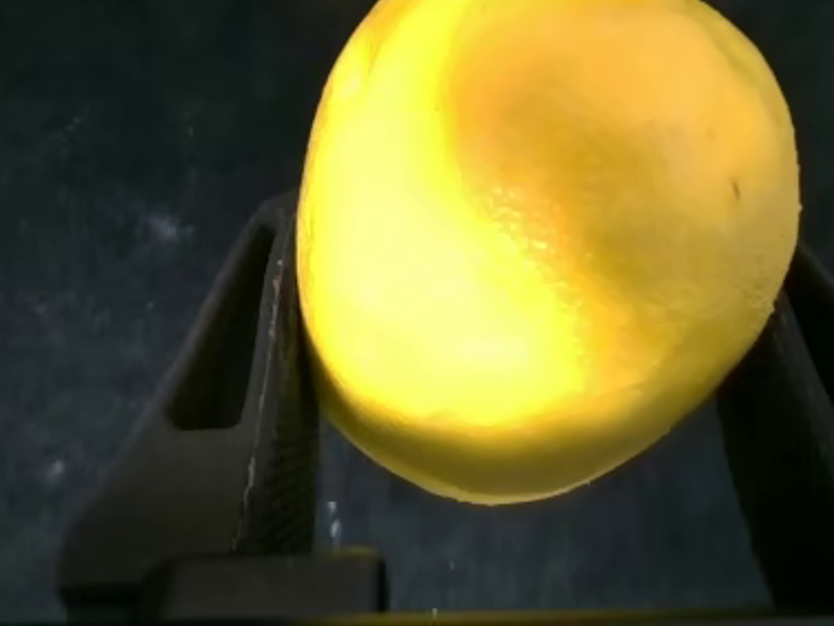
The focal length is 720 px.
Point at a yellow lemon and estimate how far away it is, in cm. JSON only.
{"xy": [548, 180], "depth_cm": 7.3}
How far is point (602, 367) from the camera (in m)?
0.078
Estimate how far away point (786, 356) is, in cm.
8.7
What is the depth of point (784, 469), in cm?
8.6
